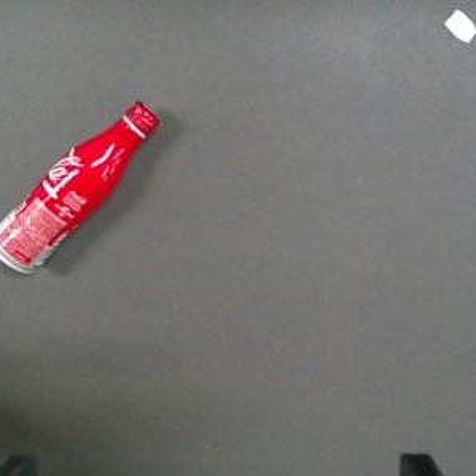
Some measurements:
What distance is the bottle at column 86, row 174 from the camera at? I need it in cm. Looks like 53.6 cm.
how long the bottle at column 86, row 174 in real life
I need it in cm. 18.9 cm.
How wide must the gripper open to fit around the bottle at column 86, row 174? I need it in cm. Approximately 5.0 cm.
